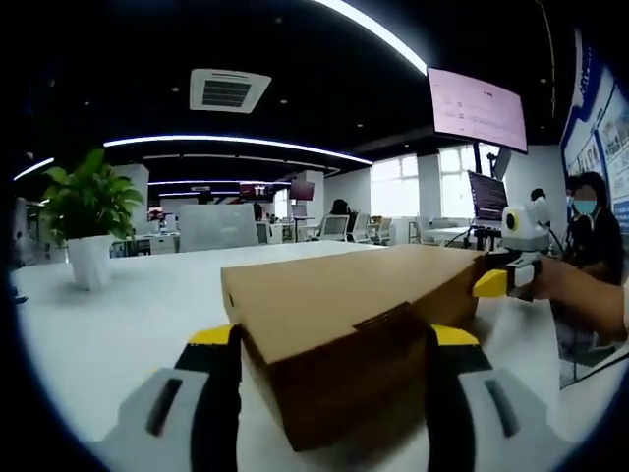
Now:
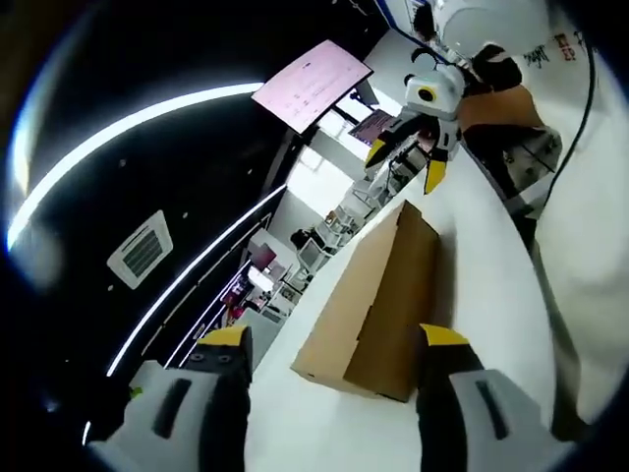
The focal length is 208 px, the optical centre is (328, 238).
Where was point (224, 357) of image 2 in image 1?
on the gripper
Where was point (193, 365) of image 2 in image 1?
on the gripper
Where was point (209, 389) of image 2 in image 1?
on the gripper
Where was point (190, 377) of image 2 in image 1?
on the gripper
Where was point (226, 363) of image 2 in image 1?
on the gripper
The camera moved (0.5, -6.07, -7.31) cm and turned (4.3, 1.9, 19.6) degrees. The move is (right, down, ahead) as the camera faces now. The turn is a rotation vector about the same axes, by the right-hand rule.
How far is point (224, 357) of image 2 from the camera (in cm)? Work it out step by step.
Match in image 1: it moves with the camera, so can't triangulate
Depth by eye ≈ 6.5 cm
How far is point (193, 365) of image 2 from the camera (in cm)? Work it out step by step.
Match in image 1: it moves with the camera, so can't triangulate
Depth by eye ≈ 5.8 cm
